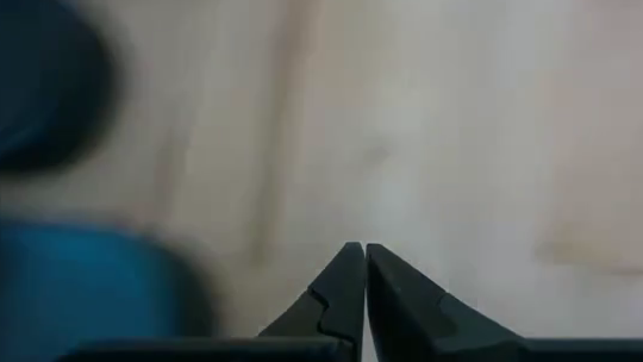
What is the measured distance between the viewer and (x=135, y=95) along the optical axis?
160mm

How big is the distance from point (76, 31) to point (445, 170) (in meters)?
0.146

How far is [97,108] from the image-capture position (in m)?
0.155

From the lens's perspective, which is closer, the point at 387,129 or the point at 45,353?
the point at 45,353

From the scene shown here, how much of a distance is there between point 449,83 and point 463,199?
44mm

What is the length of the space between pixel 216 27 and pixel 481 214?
5.10 inches

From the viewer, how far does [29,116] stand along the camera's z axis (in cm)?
13.3

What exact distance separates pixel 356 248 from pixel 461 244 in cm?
4.6

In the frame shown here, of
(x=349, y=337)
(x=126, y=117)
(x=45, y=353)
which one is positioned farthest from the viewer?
(x=126, y=117)

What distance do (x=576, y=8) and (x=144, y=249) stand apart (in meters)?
0.177

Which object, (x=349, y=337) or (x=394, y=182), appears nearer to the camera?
(x=349, y=337)

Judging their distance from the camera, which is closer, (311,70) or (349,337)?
(349,337)

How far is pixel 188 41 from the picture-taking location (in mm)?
165

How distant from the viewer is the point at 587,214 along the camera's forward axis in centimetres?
12.5

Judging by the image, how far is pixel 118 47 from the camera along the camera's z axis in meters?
0.168

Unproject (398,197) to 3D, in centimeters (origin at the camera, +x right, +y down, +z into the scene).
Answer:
(2.7, 0.6, 13.5)

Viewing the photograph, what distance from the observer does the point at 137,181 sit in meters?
0.149

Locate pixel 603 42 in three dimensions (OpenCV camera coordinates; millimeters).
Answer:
(105, -51, 141)

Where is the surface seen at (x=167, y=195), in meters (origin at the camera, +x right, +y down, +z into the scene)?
(-0.058, 0.006, 0.146)

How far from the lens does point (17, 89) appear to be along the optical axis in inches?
5.37

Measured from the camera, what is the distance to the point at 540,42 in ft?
0.473

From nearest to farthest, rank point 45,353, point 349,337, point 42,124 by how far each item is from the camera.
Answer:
point 349,337 → point 45,353 → point 42,124

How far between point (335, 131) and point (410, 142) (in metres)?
0.028
